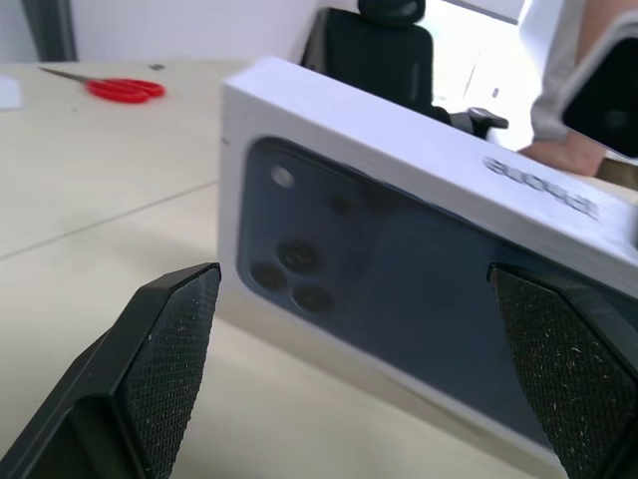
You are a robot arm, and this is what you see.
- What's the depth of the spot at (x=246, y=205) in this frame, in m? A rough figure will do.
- 0.14 m.
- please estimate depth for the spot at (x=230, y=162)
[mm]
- 134 mm.
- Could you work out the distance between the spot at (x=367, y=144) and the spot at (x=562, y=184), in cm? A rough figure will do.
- 7 cm.
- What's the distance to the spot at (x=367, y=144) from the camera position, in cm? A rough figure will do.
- 11 cm.
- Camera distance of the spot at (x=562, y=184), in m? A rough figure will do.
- 0.13 m.
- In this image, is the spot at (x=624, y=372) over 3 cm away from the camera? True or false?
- True.
